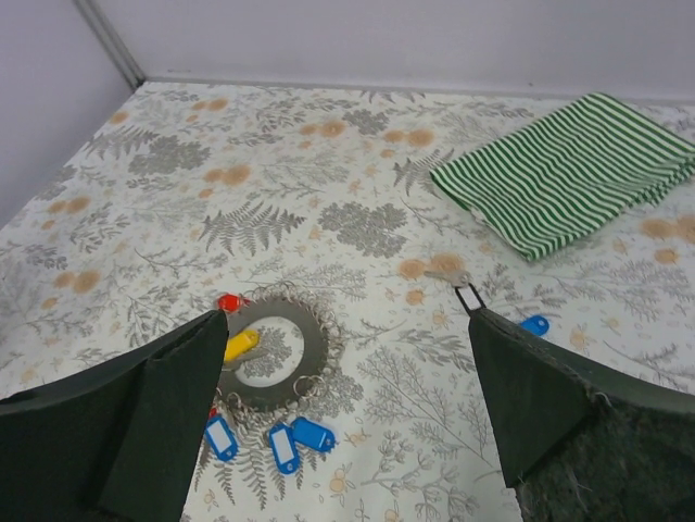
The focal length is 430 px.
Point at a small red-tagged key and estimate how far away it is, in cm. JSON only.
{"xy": [230, 303], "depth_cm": 51.6}
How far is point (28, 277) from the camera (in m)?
0.619
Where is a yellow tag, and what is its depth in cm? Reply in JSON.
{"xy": [244, 342], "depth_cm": 47.8}
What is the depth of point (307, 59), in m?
0.766
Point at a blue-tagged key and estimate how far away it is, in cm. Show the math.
Pixel: (310, 434)
Endpoints: (292, 426), (335, 445)
Span in pixels = √((335 - 292)² + (445 - 426)²) = 47 px
Actual span ≈ 4.6 cm
Distance = focal length × actual span / span in pixels = 430 × 4.6 / 47 = 42.1 cm
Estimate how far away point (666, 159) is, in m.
0.511
